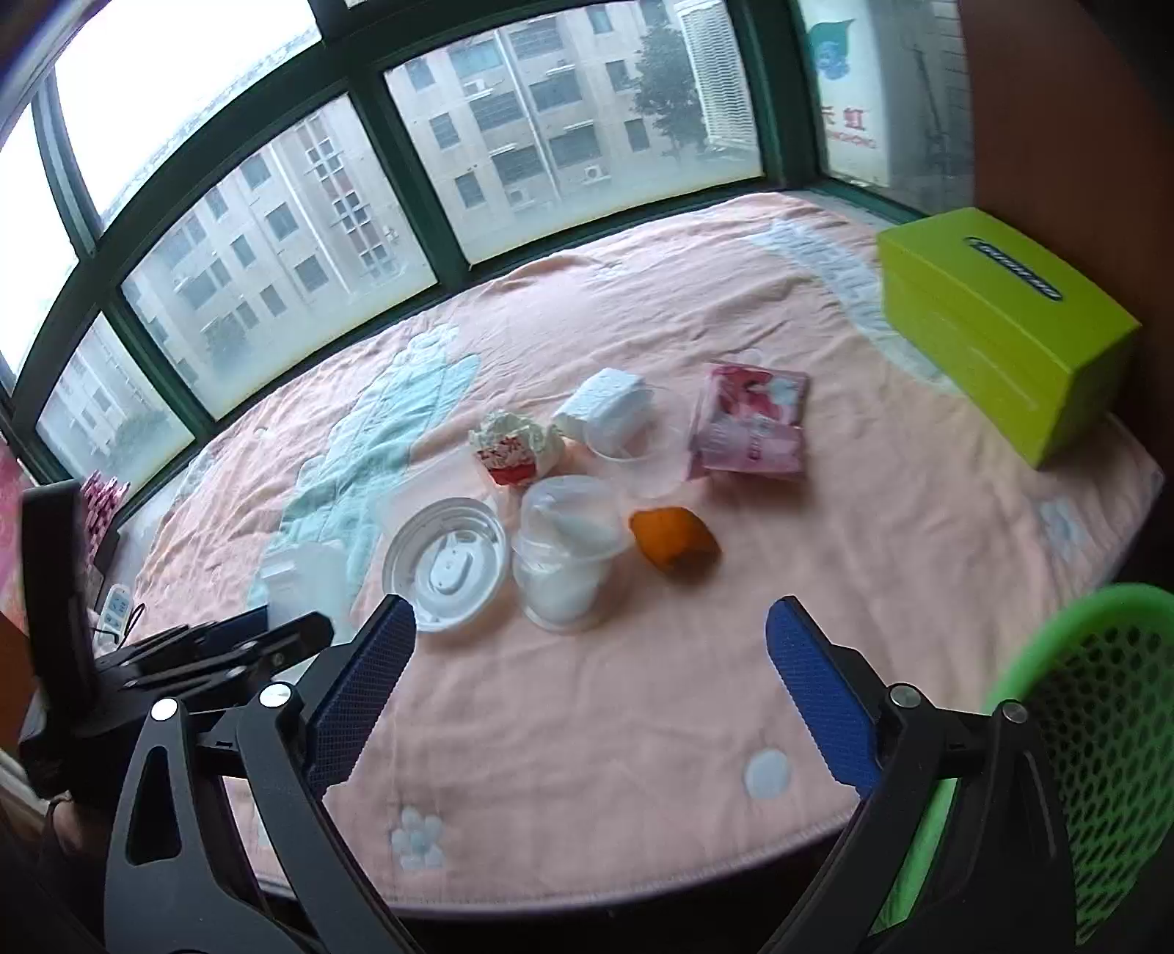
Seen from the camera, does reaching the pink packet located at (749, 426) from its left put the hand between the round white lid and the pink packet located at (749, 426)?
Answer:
yes
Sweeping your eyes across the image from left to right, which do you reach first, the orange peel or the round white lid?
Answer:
the round white lid
